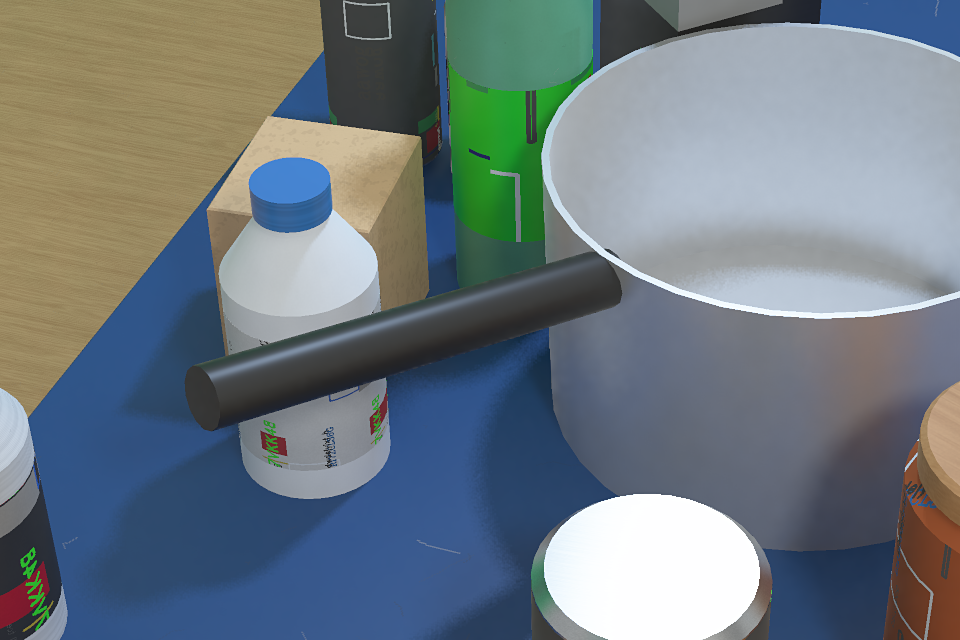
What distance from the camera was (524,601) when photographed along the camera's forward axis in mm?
802

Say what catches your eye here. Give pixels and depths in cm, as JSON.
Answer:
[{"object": "pot", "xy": [728, 215], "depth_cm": 95.5}]

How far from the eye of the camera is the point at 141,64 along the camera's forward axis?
245.1cm

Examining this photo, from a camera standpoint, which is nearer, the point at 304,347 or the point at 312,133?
the point at 304,347

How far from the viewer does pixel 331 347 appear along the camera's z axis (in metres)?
0.707

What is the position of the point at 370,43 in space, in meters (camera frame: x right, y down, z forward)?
(-0.049, -0.125, 0.973)

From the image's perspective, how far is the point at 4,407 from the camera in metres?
0.740

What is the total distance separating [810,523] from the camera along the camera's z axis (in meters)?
0.810

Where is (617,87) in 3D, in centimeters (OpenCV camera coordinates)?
(5.6, -9.6, 88.6)

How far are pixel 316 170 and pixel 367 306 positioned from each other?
55 mm

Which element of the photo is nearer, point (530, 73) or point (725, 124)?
point (530, 73)

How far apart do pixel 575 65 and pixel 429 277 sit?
0.452 feet

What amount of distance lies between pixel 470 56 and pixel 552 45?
0.111 ft

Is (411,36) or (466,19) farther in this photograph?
(411,36)

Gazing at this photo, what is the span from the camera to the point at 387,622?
796 mm

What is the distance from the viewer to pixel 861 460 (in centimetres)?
79.0

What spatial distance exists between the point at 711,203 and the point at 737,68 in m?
0.068

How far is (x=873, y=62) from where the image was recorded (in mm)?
900
